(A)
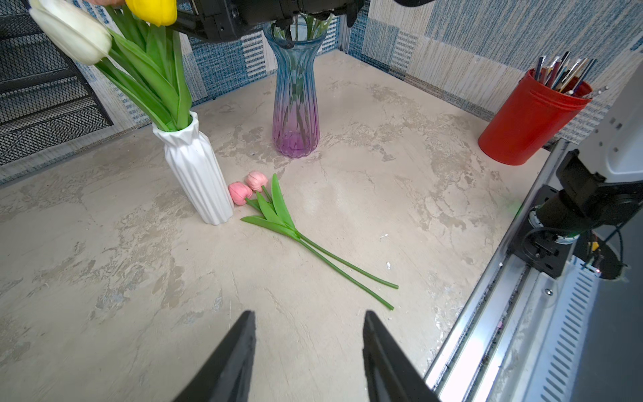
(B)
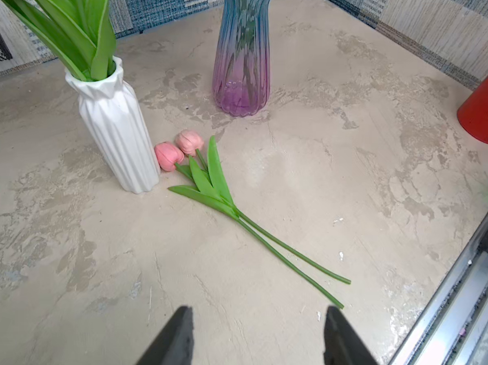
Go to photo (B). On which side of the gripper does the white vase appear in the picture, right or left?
Left.
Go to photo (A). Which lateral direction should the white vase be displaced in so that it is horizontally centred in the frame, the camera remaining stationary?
Right.
